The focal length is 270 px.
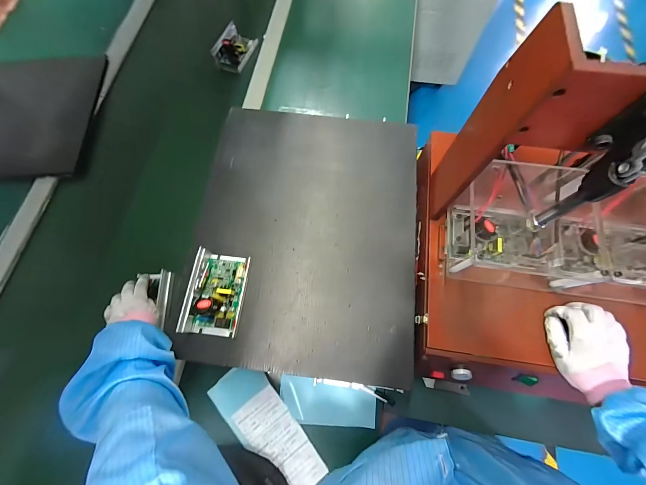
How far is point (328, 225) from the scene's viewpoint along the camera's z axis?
0.51 meters

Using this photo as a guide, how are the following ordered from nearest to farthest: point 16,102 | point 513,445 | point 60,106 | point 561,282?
point 561,282, point 513,445, point 16,102, point 60,106

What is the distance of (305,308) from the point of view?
1.472 feet

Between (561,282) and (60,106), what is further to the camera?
(60,106)

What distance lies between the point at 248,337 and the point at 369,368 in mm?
199

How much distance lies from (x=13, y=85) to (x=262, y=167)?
951 millimetres

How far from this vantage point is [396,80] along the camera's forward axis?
0.74 meters

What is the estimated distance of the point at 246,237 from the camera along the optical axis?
0.48 metres

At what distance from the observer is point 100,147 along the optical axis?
28.64 inches

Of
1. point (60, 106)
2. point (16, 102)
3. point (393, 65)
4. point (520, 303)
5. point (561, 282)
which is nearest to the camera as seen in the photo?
point (561, 282)

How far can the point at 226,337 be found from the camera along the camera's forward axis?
0.44m

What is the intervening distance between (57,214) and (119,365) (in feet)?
1.84

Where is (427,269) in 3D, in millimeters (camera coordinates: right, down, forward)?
(172, 45, 449)

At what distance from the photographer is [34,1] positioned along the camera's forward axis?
2.893 feet

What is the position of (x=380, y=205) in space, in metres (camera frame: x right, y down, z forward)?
(0.109, -0.070, 0.516)

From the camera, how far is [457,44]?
51.82 inches

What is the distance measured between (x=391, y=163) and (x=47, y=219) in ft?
2.77

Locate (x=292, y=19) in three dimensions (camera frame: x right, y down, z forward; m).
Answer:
(-0.092, -0.681, 0.829)

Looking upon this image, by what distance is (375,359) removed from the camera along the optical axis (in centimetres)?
42.3

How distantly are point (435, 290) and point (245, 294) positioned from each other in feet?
1.02

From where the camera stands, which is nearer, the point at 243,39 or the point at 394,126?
the point at 394,126

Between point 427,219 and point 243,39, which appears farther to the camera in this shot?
point 243,39

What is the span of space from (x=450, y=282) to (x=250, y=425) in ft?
1.46
